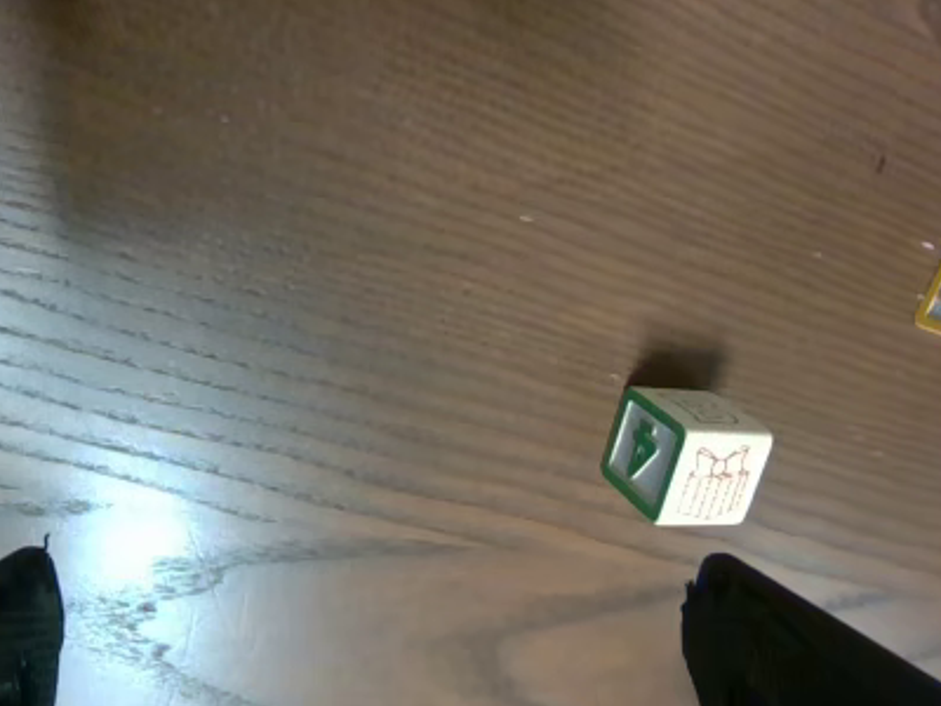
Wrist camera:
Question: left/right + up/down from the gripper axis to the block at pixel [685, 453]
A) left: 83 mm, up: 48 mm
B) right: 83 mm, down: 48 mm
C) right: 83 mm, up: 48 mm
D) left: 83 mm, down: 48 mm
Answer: B)

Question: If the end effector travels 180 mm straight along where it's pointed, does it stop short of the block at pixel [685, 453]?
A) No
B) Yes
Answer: A)

